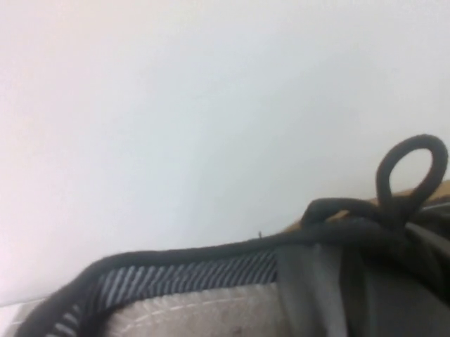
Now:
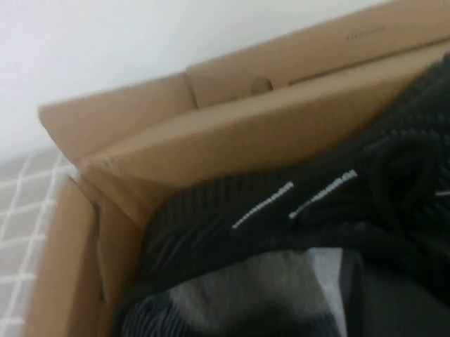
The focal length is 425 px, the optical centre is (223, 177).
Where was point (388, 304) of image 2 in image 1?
on the gripper
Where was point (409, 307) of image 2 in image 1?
on the gripper
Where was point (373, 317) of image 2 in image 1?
on the gripper
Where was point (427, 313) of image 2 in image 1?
on the gripper
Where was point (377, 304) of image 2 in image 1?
on the gripper
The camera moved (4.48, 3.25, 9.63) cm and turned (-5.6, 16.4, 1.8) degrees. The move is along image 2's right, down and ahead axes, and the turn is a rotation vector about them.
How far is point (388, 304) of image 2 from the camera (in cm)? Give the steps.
In image 1: it moves with the camera, so can't triangulate
Estimated depth ≈ 7.6 cm
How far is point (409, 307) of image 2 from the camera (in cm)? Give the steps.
In image 1: it moves with the camera, so can't triangulate
Estimated depth ≈ 7.5 cm
